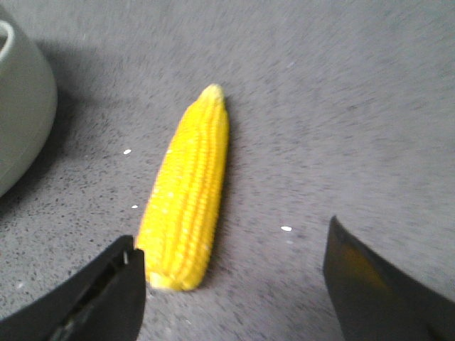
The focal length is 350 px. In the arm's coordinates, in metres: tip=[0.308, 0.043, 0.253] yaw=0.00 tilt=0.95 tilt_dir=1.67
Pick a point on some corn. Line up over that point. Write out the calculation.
Corn: at (180, 216)
Spot straight below the gripper: (265, 329)
Error right in the image ≈ -0.049 m
Error up in the image ≈ 0.064 m
Image right, in the arm's axes = (cos(yaw), sin(yaw)) = (cos(0.00), sin(0.00)) = (1.000, 0.000)
Image up, in the arm's axes = (-sin(yaw), cos(yaw)) = (0.000, 1.000)
Move = error right · image right + error up · image up = -0.049 · (1.000, 0.000) + 0.064 · (0.000, 1.000) = (-0.049, 0.064) m
New position = tip + move = (0.308, 0.043) + (-0.049, 0.064) = (0.259, 0.107) m
Distance to move = √((-0.049)² + 0.064²) = 0.081 m
Lined up to begin with (within 0.02 m)? 0.081 ≥ 0.02, so no
